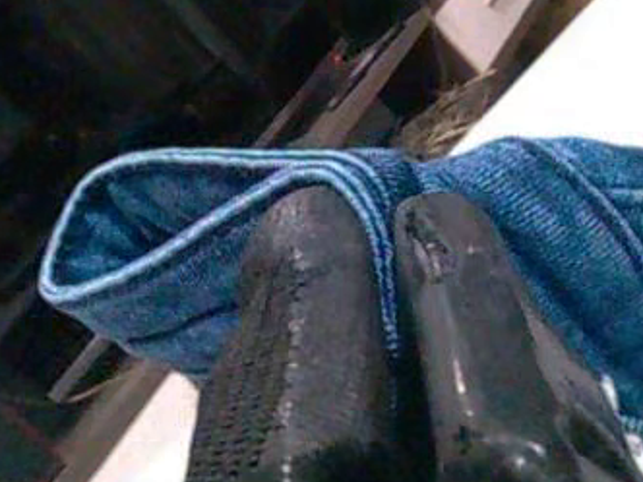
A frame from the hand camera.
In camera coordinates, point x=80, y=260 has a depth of 125 millimeters.
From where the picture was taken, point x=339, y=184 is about 96 millimeters away.
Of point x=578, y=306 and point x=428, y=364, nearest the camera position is point x=428, y=364.
